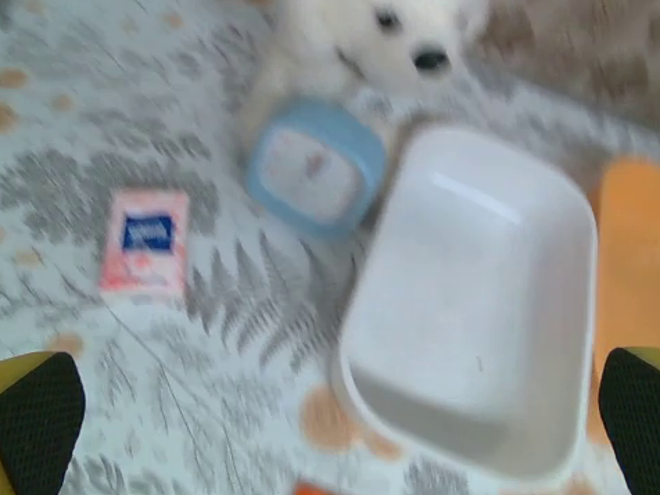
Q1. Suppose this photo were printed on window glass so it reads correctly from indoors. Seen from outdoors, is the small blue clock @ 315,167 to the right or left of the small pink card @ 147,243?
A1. Left

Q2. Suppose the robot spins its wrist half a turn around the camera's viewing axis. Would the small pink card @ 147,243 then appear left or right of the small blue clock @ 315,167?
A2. Right

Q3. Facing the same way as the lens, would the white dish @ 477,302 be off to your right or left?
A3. Right

